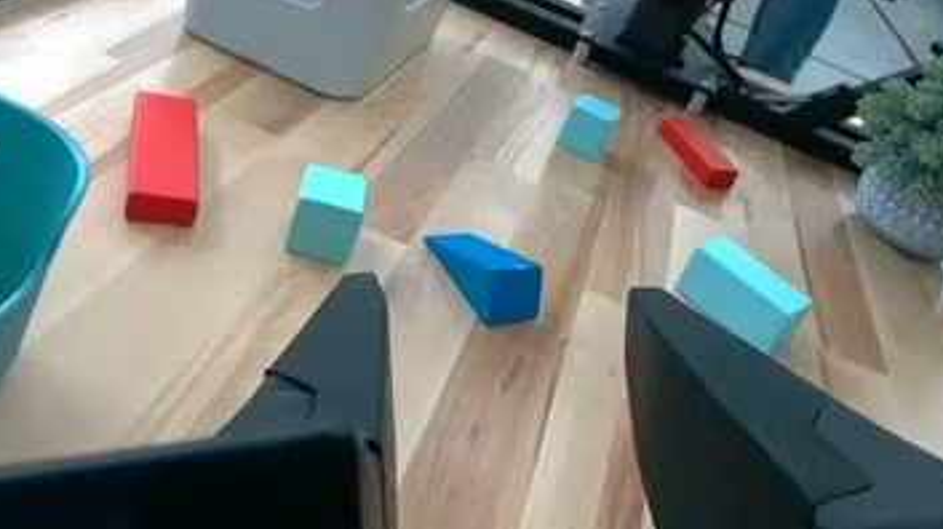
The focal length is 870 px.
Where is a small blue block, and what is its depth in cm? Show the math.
Pixel: (500, 279)
Opposite edges: (468, 234), (528, 319)
Apparent size = √((528 − 468)² + (319 − 234)²) = 104 px
Actual size ≈ 5.1 cm
Distance from the camera = focal length × actual size ÷ apparent size = 870 × 5.1 ÷ 104 = 42.7 cm
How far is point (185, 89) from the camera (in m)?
0.477
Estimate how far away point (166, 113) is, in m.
0.422
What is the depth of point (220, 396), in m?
0.306
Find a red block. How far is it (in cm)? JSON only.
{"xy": [709, 164], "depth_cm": 61.4}
